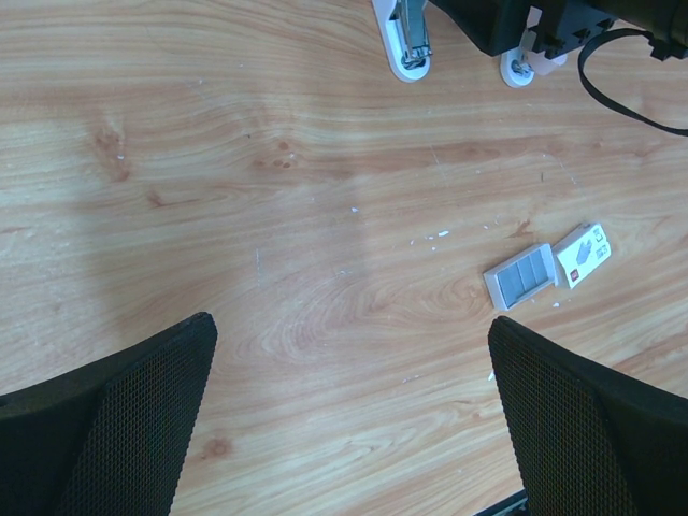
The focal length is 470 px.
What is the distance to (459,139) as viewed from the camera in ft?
1.08

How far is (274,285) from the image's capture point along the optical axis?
0.900 ft

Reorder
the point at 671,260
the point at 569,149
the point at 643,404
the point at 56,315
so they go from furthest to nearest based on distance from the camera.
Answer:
the point at 671,260 → the point at 569,149 → the point at 56,315 → the point at 643,404

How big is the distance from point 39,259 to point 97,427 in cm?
18.0

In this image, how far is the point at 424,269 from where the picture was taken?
31.8 cm

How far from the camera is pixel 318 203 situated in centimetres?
28.5

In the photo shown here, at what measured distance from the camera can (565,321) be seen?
0.38 meters

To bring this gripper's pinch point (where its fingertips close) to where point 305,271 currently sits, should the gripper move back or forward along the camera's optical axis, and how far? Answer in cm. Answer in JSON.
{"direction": "forward", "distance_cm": 13.3}

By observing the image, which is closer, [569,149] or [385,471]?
[385,471]

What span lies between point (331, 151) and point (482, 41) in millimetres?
104

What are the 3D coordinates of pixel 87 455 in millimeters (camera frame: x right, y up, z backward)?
(-44, -34, -79)

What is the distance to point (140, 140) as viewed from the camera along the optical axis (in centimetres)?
24.3

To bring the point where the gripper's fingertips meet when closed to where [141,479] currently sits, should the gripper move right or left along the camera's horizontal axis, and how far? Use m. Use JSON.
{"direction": "left", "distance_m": 0.045}

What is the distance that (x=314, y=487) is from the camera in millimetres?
287

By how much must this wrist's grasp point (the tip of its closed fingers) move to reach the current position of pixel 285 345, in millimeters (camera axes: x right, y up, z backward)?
(-37, -32, -129)

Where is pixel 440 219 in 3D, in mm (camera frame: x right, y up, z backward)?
(67, 27, -323)

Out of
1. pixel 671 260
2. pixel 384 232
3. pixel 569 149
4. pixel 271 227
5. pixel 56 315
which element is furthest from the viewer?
pixel 671 260

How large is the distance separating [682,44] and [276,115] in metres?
0.20

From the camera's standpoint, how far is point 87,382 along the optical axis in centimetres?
8.8

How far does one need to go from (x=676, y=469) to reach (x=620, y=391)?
0.89 inches

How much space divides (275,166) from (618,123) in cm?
31.5

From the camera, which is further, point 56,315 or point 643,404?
point 56,315

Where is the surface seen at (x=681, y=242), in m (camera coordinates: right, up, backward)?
(0.329, 0.015, -0.443)

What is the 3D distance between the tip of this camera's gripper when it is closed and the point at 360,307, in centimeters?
15.0

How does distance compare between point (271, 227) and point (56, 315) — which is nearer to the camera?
point (56, 315)

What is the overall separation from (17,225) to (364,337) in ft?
0.65

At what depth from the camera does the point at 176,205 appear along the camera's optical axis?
251 mm
